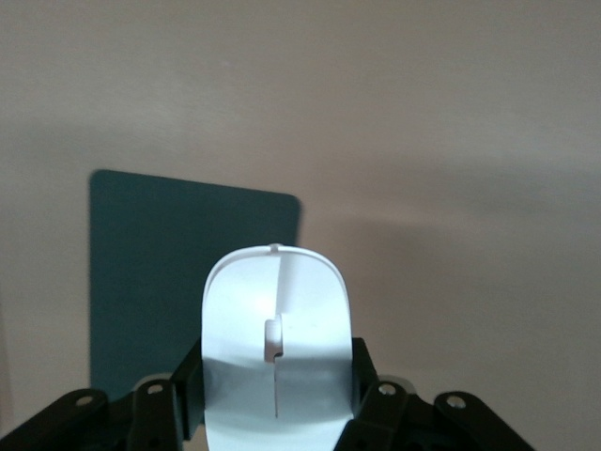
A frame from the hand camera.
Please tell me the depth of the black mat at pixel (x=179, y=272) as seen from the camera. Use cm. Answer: Its depth is about 28.4 cm.
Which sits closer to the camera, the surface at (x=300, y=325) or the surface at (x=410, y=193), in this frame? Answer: That's the surface at (x=300, y=325).
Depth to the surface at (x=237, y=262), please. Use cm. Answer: 13.1 cm from the camera.
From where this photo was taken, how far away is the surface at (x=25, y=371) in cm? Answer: Maybe 31.2 cm.
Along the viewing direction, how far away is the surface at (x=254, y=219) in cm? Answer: I'd say 27.2 cm.
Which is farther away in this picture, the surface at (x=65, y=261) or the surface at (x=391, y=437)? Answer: That's the surface at (x=65, y=261).
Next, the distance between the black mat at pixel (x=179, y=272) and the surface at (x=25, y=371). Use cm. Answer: roughly 17.1 cm
